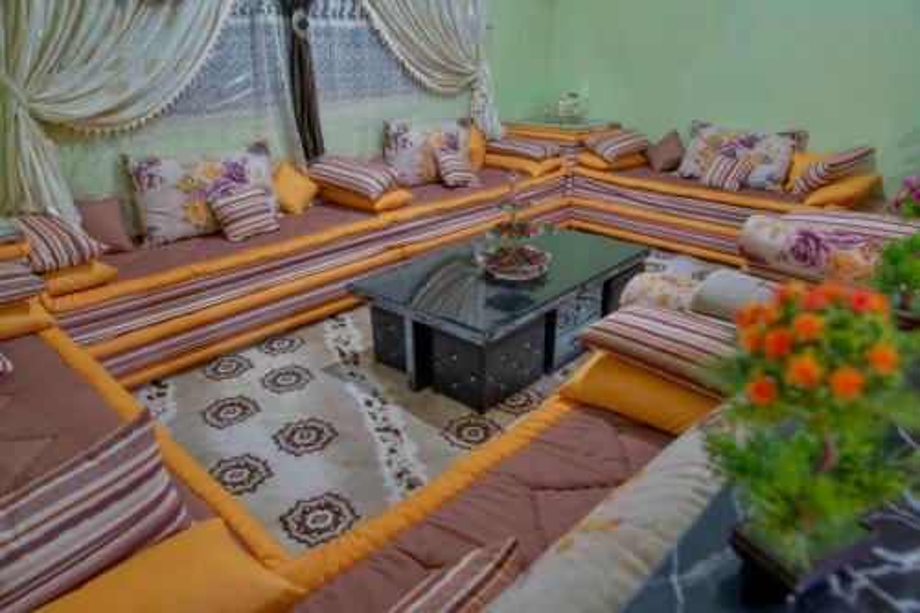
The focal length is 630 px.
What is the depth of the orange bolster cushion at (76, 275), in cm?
261.3
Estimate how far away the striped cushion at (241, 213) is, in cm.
329.3
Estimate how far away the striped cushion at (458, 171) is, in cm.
435.2
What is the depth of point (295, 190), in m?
3.758
